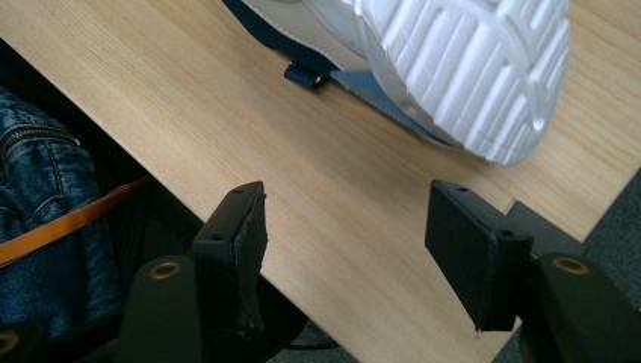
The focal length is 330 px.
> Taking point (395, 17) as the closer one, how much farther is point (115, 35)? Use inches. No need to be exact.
4 inches
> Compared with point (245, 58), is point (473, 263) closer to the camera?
Yes
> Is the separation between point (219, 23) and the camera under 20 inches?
Yes
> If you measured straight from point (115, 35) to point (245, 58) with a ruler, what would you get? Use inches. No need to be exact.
4 inches
